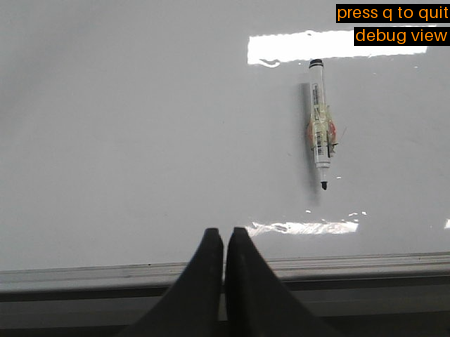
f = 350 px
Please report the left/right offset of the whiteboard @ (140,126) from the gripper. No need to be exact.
9 cm left
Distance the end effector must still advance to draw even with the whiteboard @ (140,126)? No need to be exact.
26 cm
